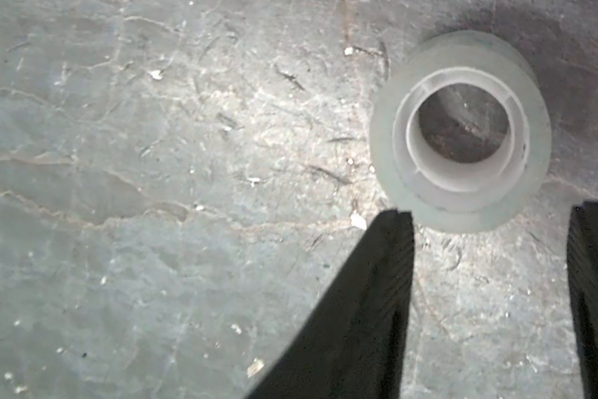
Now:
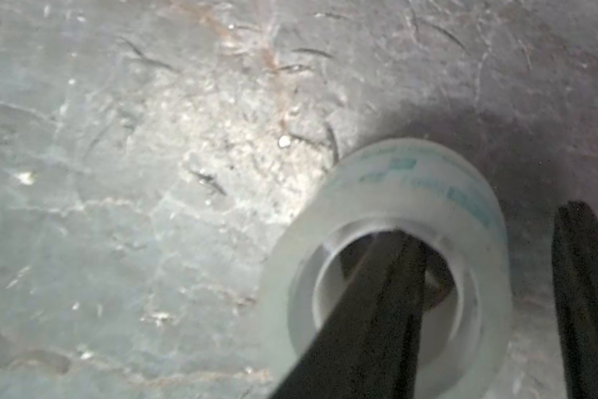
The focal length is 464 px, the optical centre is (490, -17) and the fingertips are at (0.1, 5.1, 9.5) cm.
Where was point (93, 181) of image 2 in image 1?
[206, 78]
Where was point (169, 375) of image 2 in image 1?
[260, 224]
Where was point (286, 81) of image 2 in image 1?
[350, 6]
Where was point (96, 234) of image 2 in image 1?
[208, 117]
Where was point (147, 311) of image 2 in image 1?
[244, 176]
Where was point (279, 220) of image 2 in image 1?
[344, 109]
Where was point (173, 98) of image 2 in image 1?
[265, 17]
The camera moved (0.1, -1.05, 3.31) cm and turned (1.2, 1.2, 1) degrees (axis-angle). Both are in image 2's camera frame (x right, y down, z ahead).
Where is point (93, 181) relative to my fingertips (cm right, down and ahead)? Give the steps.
In image 1: (206, 78)
Lens distortion: small
Without the rotation = (206, 78) rotated by (-1.2, -1.2, -1) degrees = (193, 95)
Disparity in x = 193 - 93 = 100 px
Pixels from centre = 193 - 490 = -297 px
Depth = (focal length * move right - pixels from centre * move ahead) / disparity = (464 * 0.1 - (-297) * 3.31) / 100 = (46.4 - (-983.07)) / 100 = 1029.47 / 100 = 10.3 cm
Right of the camera: about -8.9 cm
Down from the camera: about 4.1 cm
Offset = (right, down, depth) - fingertips = (-8.9, 4.1, 10.3) - (0.1, 5.1, 9.5) = (-9.0, -1.0, 0.8) cm
Is that point where the fingertips would close? no
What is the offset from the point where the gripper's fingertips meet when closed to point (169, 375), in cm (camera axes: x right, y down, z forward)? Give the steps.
In image 1: (260, 224)
Lens distortion: small
Without the rotation = (260, 224) rotated by (-1.2, -1.2, -1) degrees = (249, 243)
Disparity in y = 243 - 375 = -132 px
Pixels from centre = 243 - (-17) = 260 px
Depth = (focal length * move down - pixels from centre * move ahead) / disparity = (464 * (-1.05) - 260 * 3.31) / (-132) = (-487.2 - 860.6) / (-132) = -1347.8 / (-132) = 10.2 cm
Right of the camera: about -7.1 cm
Down from the camera: about 8.1 cm
Offset = (right, down, depth) - fingertips = (-7.1, 8.1, 10.2) - (0.1, 5.1, 9.5) = (-7.2, 3.0, 0.7) cm
Is that point where the fingertips would close? no
